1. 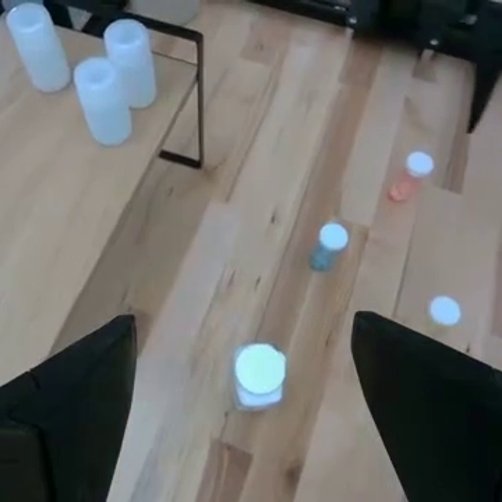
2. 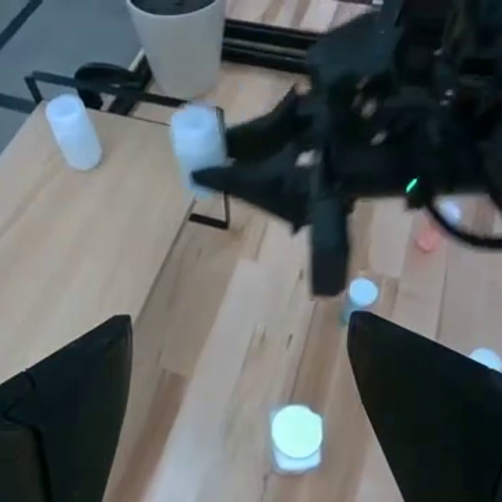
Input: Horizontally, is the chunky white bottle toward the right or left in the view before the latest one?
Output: left
